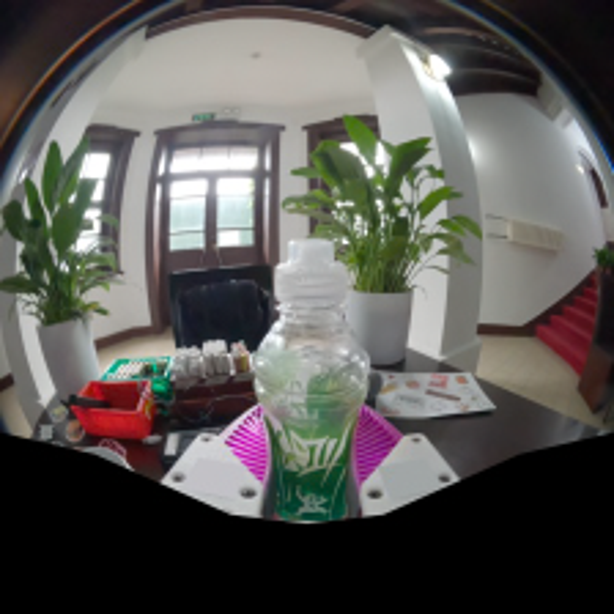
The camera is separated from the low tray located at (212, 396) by 32.7 cm.
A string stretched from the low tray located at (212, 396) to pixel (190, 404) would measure 4.0 cm.
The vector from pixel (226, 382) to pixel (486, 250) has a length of 313.8 cm.
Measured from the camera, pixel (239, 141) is 287.6 cm away.
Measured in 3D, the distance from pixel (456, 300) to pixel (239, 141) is 354.7 cm.
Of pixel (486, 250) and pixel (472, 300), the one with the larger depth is pixel (486, 250).
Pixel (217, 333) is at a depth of 82.1 cm.
